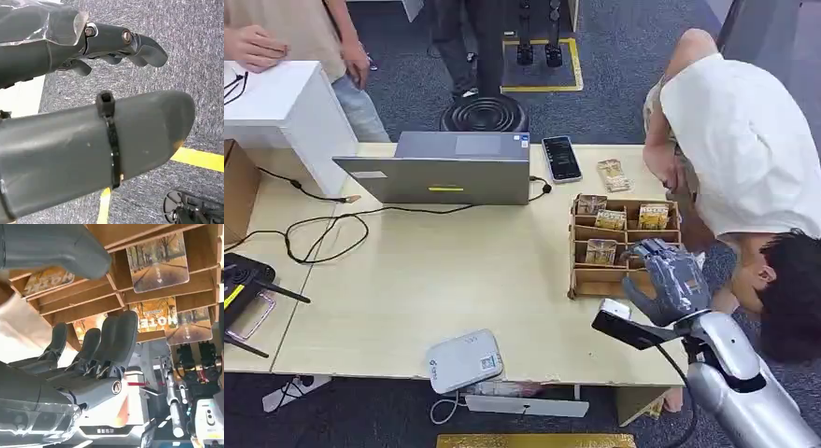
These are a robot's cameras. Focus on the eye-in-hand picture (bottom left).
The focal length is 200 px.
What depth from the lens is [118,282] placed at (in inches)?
8.68

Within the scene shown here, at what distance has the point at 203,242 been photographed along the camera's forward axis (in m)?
0.200

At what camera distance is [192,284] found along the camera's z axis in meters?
0.222

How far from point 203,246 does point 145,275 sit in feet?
0.203

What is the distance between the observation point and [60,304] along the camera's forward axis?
0.242 m

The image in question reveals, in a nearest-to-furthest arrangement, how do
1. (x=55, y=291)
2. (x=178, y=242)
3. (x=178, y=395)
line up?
(x=178, y=242), (x=55, y=291), (x=178, y=395)

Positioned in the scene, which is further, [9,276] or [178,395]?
[178,395]

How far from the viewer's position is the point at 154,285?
0.676 ft

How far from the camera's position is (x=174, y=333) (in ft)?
0.851

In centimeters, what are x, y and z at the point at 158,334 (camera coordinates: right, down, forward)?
(6.1, -0.1, 26.7)

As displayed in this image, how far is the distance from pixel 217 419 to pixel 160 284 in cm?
188.9

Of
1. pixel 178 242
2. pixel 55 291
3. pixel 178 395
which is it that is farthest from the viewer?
pixel 178 395

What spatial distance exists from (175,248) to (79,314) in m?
0.135

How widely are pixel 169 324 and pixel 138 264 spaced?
8.1 centimetres

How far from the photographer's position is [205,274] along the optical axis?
221 mm

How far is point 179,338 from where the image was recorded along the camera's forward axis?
258 millimetres

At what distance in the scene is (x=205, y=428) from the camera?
67.98 inches

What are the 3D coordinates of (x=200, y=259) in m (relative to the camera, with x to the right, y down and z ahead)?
(0.085, -0.074, 0.197)

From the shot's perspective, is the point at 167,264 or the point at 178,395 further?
the point at 178,395

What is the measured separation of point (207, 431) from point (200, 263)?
1.904m

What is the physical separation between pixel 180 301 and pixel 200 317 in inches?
1.32

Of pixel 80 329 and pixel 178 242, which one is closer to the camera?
pixel 178 242

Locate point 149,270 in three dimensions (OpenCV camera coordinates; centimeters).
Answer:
(3.7, -6.5, 20.4)
